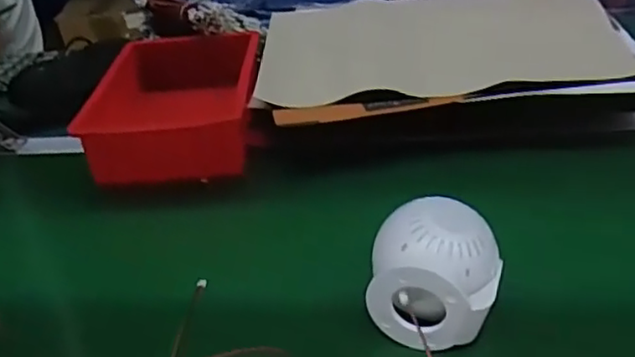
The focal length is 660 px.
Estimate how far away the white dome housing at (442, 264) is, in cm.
56.3
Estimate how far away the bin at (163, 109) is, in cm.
87.3
